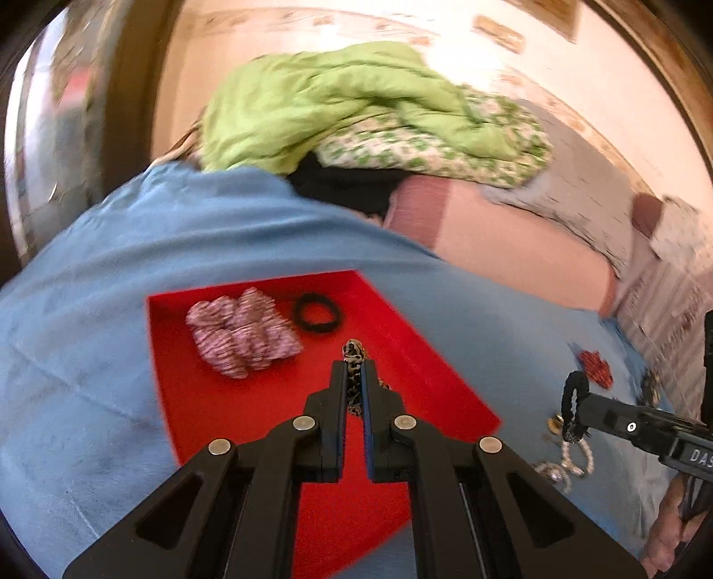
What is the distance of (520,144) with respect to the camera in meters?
0.473

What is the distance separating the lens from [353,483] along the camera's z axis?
16.2 centimetres

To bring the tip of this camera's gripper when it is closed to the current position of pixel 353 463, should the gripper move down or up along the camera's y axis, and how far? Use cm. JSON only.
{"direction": "down", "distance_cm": 8.5}

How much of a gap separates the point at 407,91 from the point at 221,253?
492 millimetres

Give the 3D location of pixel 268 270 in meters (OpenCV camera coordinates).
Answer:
(-0.102, -0.033, 0.316)

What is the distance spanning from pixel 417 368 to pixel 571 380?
0.161 m

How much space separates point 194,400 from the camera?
16.9 centimetres

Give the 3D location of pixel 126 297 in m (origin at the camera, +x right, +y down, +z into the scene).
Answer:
(-0.227, -0.001, 0.203)

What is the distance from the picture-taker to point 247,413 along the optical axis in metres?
0.181

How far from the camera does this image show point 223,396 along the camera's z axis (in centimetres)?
18.3

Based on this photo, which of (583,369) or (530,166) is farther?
(530,166)

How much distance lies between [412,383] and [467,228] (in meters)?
0.423

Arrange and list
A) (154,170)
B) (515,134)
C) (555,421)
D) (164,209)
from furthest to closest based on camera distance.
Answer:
(515,134) > (154,170) > (164,209) > (555,421)

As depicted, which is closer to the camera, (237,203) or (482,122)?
(237,203)

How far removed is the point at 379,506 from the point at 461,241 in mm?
540

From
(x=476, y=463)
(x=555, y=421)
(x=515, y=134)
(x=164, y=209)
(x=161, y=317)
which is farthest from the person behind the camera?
(x=515, y=134)

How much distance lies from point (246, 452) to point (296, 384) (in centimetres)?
15.1

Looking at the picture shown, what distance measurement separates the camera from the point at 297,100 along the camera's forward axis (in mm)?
442

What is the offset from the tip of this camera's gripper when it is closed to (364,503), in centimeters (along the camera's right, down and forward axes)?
(0.7, 10.7, 2.0)

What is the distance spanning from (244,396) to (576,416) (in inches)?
9.00

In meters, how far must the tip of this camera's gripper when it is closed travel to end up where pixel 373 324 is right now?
0.181

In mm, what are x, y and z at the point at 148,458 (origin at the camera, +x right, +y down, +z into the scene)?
(-139, 107, 121)

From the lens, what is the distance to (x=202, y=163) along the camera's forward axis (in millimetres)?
489

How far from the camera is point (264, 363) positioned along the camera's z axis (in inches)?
8.23

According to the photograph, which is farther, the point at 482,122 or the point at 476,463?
the point at 482,122

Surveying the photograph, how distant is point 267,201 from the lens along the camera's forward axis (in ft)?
1.423

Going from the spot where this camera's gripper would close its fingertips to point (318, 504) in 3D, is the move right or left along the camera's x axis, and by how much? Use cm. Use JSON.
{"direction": "left", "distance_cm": 2.3}
